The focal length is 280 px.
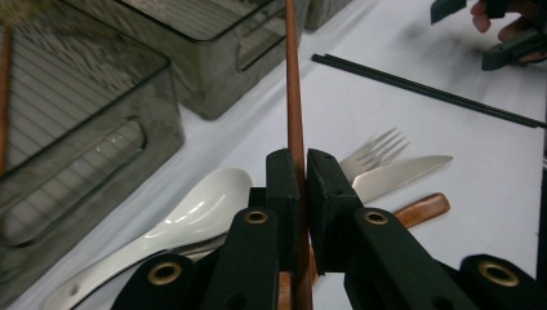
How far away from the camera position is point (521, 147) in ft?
0.86

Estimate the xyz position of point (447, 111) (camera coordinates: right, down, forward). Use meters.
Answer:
(0.175, -0.044, 0.280)

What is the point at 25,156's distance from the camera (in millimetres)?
200

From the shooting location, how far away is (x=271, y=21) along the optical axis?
229 mm

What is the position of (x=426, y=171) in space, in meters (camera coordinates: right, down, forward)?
(0.124, 0.013, 0.226)

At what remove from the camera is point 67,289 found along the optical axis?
0.490 feet

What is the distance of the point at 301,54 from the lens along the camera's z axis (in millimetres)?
305

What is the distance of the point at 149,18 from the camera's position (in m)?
0.18

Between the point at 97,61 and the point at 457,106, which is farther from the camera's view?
the point at 457,106

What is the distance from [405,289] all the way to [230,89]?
8.15 inches

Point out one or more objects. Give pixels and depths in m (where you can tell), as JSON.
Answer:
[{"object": "brown chopstick", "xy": [294, 97]}, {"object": "white spoon", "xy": [194, 209], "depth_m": 0.184}]

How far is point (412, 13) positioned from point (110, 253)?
0.44 metres

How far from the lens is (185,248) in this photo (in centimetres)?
17.0

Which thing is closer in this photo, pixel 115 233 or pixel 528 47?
pixel 115 233

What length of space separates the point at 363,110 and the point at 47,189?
260 mm

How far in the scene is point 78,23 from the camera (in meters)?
0.20

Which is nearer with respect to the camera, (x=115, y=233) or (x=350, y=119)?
(x=115, y=233)

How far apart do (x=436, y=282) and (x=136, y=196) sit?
0.19 meters
